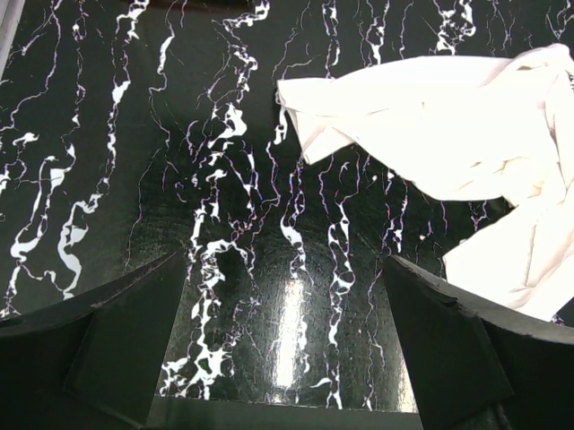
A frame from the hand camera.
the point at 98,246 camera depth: 14 inches
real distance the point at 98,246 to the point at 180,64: 8 inches
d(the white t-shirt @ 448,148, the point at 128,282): 16 inches
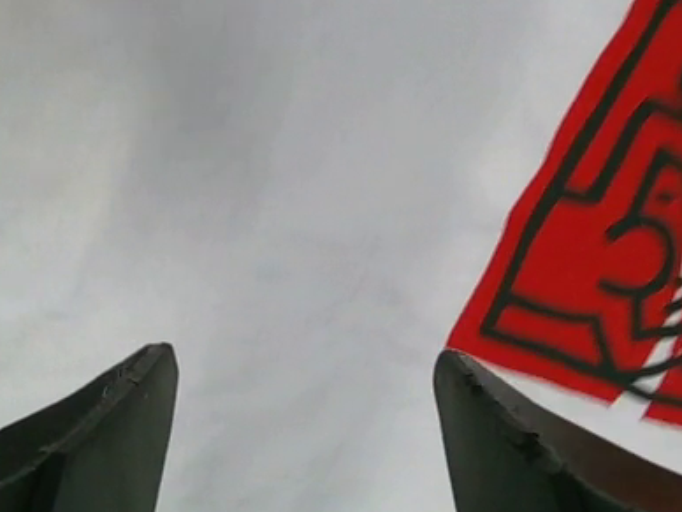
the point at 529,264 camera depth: 11 inches
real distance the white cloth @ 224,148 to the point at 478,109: 4 inches
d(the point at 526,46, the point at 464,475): 7 inches
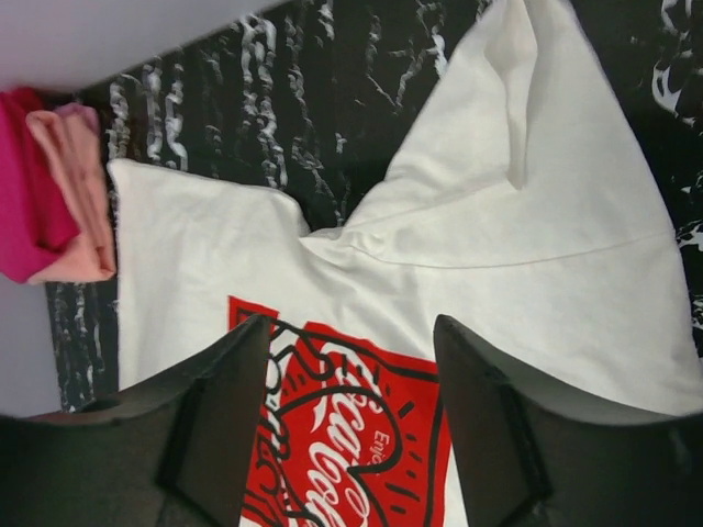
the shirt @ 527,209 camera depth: 11 inches
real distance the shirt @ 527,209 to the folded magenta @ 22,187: 22 inches
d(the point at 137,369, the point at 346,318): 14 inches
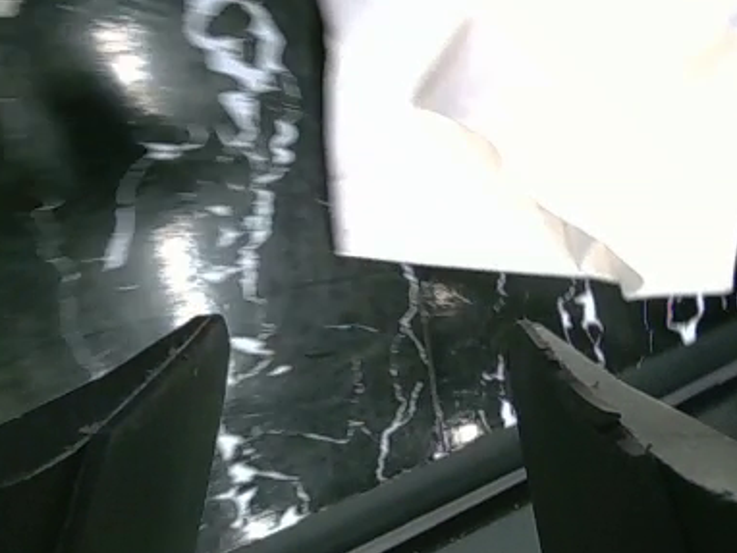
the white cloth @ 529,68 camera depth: 10 inches
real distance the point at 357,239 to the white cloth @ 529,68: 3 inches
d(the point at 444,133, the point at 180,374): 7 inches
